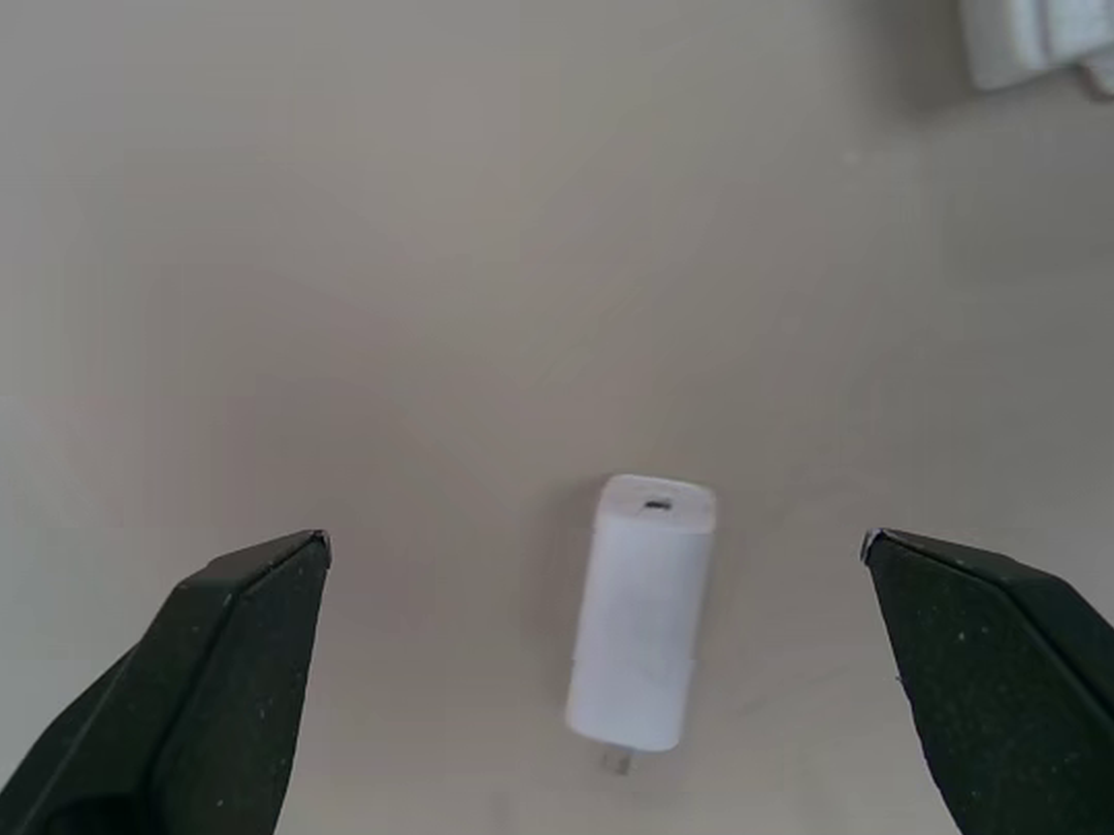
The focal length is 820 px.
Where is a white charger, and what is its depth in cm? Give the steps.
Pixel: (642, 615)
Edges: (618, 748), (662, 479)
Size in pixels = sqrt((662 - 618)^2 + (748 - 479)^2) = 273 px
Actual size: about 5.0 cm
Distance from the camera = focal length * actual size / size in pixels = 820 * 5.0 / 273 = 15.0 cm
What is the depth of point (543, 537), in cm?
16.3
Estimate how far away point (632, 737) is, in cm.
14.3
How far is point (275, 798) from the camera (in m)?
0.081
